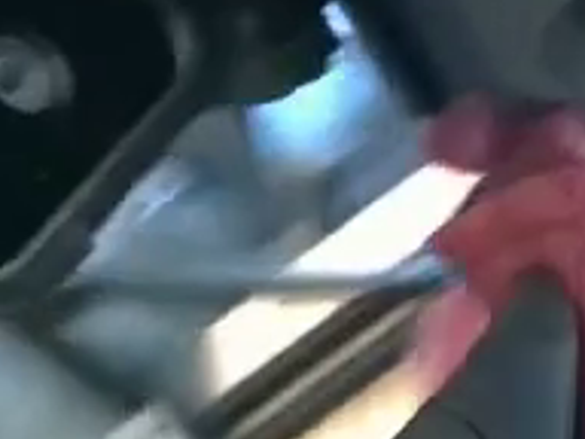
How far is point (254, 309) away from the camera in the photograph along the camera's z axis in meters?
0.878

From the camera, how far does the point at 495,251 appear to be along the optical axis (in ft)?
0.349

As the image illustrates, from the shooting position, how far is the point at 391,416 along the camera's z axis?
707 millimetres

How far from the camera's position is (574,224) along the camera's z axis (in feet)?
0.335

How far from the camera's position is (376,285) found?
73.6cm

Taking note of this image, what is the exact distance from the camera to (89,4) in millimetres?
115

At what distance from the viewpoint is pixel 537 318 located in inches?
3.54
